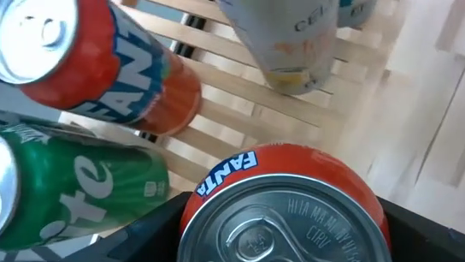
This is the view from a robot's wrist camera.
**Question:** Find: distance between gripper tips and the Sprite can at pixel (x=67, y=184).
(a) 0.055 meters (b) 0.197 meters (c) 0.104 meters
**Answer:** (c)

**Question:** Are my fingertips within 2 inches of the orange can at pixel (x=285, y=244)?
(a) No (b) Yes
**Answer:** (b)

